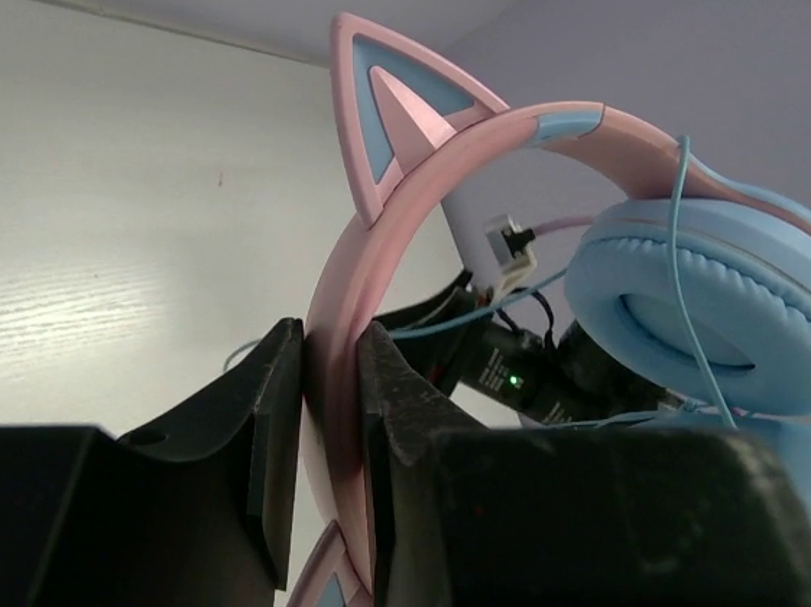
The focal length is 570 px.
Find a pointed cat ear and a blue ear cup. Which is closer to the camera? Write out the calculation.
Pointed cat ear: pixel (401, 97), depth ≈ 13.9 cm
Blue ear cup: pixel (745, 259), depth ≈ 16.1 cm
Depths: 13.9 < 16.1
Closer: pointed cat ear
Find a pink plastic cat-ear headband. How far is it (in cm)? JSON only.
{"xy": [421, 123], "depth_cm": 14.1}
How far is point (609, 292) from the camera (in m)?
0.196
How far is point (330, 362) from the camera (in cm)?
13.0
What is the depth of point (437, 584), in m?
0.031
